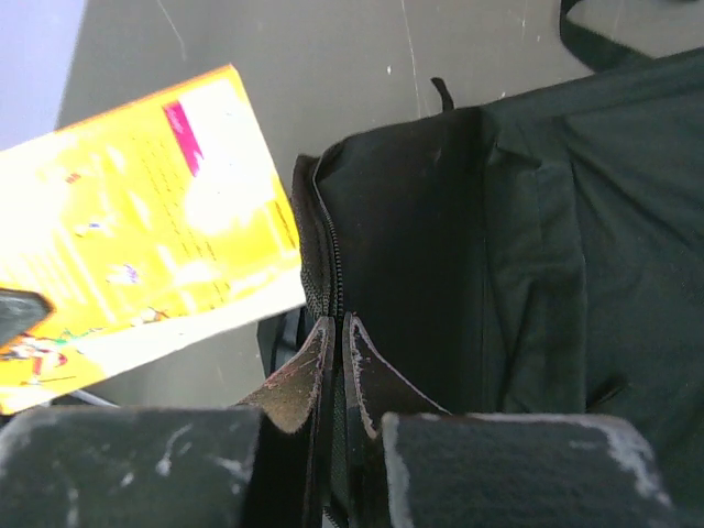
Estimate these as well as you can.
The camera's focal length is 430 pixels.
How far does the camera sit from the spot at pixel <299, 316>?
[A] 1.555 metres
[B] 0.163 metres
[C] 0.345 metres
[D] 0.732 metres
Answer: [C]
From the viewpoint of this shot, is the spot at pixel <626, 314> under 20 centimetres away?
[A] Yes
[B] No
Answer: [B]
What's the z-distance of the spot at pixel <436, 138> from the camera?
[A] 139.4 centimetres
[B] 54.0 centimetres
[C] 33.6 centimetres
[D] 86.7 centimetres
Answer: [C]
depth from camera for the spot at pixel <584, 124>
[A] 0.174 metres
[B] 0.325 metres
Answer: [B]
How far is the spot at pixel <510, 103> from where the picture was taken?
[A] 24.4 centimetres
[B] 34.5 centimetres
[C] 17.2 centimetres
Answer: [B]
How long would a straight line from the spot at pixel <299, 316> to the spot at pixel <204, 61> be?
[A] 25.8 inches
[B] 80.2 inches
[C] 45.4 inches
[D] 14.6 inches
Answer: [D]
